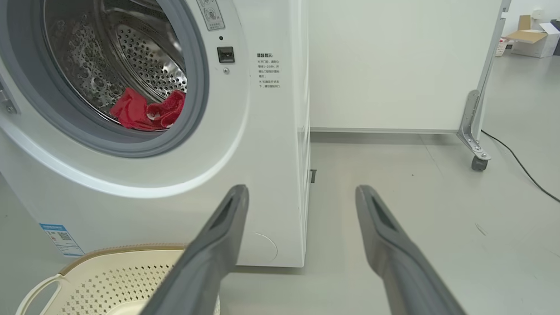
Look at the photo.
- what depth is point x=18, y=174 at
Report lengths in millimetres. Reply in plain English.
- The estimated depth of point x=18, y=174 from the camera is 485 mm.
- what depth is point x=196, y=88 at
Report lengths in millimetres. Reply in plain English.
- The estimated depth of point x=196, y=88 from the camera is 380 mm.
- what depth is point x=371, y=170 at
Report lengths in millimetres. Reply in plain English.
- The estimated depth of point x=371, y=170 from the camera is 874 mm.
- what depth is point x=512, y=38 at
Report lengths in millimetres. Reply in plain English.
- The estimated depth of point x=512, y=38 from the camera is 2153 mm.
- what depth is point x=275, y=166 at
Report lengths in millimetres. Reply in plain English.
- The estimated depth of point x=275, y=166 from the camera is 415 mm.
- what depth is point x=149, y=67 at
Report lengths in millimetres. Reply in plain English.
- The estimated depth of point x=149, y=67 from the camera is 707 mm.
